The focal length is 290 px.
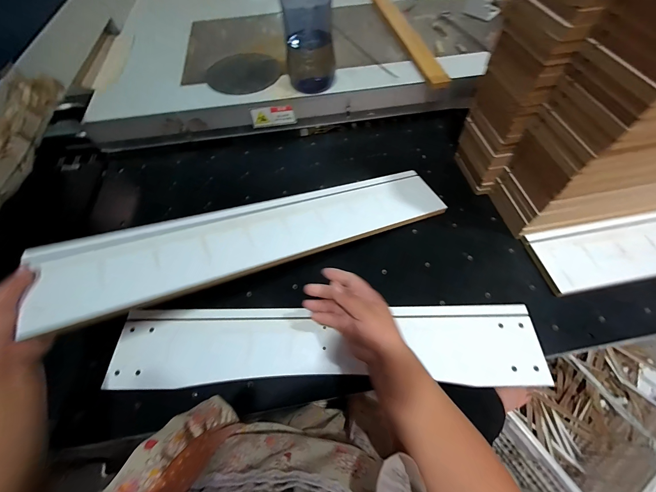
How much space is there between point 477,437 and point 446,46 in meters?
0.841

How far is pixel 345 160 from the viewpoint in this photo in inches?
27.23

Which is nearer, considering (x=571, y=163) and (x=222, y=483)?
(x=222, y=483)

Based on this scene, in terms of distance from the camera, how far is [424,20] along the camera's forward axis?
2.560 ft

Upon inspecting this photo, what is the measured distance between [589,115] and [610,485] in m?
1.157

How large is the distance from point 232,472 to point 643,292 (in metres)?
0.679

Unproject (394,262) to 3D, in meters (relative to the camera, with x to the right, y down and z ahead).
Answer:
(0.125, 0.030, 0.538)

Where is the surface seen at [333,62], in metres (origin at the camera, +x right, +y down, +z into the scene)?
(0.012, -0.400, 0.620)

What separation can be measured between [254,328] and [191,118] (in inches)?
19.52

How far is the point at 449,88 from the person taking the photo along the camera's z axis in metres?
0.663

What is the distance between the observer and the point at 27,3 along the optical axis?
1.700 feet

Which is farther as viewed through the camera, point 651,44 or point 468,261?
point 468,261

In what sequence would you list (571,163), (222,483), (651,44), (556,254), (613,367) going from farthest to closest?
(613,367) → (556,254) → (571,163) → (651,44) → (222,483)

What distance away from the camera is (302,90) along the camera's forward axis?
2.143ft

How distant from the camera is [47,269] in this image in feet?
1.242

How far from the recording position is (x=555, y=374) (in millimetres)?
1041

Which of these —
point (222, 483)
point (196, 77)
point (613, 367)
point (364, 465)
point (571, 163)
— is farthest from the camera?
point (613, 367)

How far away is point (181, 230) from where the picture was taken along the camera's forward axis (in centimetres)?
44.2

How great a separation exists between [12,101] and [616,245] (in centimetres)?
110.8

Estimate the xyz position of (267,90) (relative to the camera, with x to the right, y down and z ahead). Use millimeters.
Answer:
(-138, -355, 655)

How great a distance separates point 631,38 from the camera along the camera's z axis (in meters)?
0.302

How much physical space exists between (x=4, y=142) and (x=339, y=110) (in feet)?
2.033

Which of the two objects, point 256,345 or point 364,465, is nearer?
point 364,465
